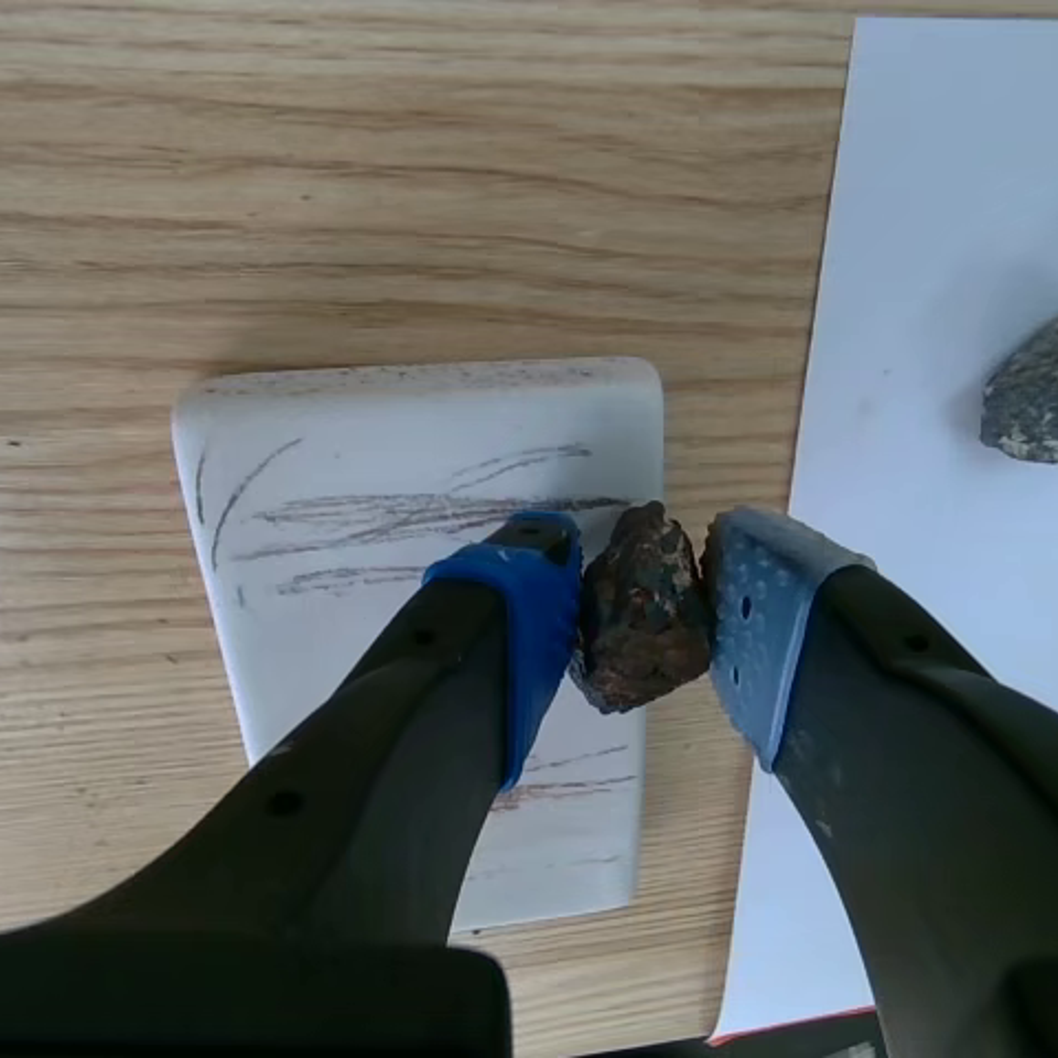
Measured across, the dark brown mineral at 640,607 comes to 0.02m.
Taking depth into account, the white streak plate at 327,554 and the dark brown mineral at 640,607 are 0.04m apart.
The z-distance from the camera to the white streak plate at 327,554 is 0.12m.
